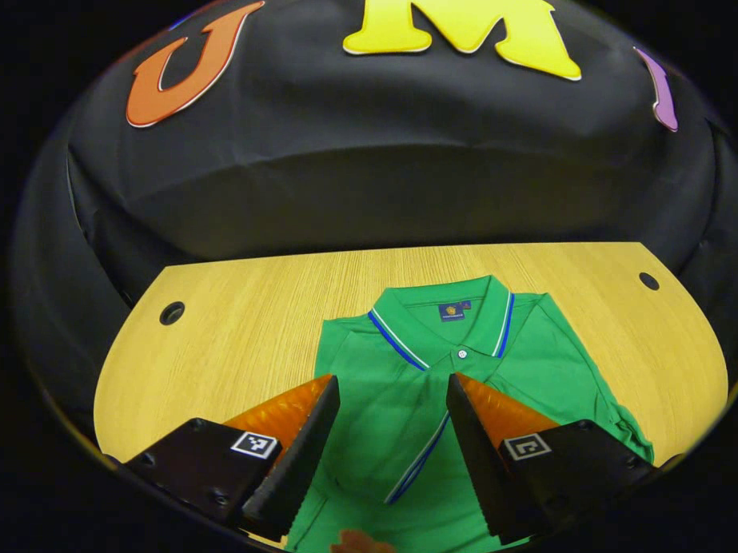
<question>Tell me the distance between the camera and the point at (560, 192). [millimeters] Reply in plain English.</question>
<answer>Looks like 294 mm.</answer>
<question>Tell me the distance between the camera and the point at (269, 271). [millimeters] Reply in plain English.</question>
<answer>Looks like 365 mm.</answer>
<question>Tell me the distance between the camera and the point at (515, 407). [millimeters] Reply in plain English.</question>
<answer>Looks like 90 mm.</answer>
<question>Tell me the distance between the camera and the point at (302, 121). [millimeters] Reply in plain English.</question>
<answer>Looks like 255 mm.</answer>
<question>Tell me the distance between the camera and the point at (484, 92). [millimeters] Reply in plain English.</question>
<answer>Looks like 203 mm.</answer>
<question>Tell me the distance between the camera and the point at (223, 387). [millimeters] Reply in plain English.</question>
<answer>Looks like 210 mm.</answer>
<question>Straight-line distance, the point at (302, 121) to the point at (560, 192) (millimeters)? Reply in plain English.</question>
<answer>Best guess: 389 mm.</answer>
